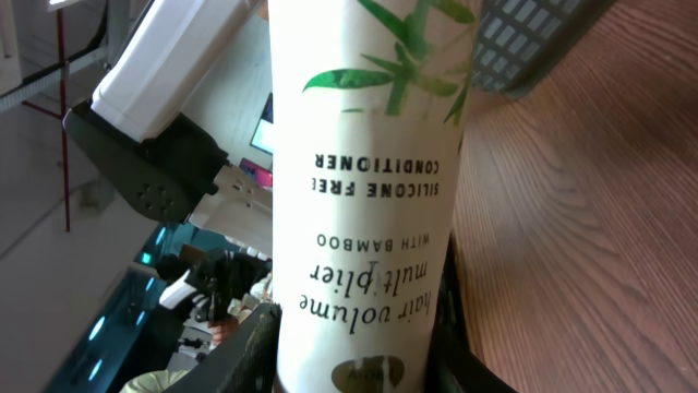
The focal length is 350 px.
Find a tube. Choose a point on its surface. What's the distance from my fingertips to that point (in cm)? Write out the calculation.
Where the fingertips would meet: pixel (344, 325), depth: about 9.5 cm
Tube: pixel (372, 56), depth: about 6.0 cm
Ahead = object depth - fingertip depth = 6.0 - 9.5 = -3.5 cm
Right of the fingertips: about 0.5 cm
Down from the fingertips: about -5.8 cm
Straight-line distance = sqrt(ahead^2 + right^2 + down^2) = sqrt((-3.5)^2 + 0.5^2 + (-5.8)^2) = 6.8 cm
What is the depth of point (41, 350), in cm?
341.6
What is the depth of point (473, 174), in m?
0.60
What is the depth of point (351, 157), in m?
0.06
